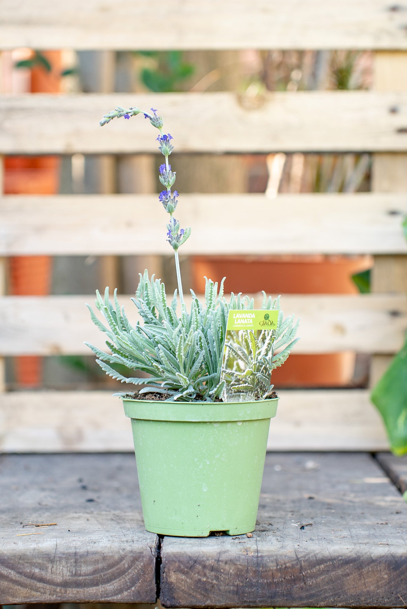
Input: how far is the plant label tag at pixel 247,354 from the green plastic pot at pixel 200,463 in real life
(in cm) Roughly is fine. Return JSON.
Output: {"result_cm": 11}
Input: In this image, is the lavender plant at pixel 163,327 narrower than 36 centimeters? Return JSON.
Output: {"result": true}
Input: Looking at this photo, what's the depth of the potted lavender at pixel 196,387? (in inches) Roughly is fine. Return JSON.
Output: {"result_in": 32}
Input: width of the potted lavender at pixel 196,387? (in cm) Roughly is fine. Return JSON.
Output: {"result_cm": 16}
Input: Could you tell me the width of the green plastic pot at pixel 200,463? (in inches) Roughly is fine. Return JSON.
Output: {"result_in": 5}
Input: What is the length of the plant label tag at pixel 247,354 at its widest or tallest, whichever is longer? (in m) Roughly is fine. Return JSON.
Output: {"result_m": 0.08}
